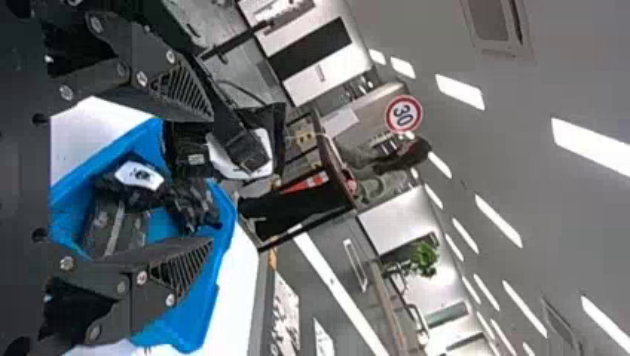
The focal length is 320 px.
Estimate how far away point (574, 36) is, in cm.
218.3
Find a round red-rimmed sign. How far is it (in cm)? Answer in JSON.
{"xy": [403, 113], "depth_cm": 387.0}
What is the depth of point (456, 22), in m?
3.61
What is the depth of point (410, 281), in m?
8.51
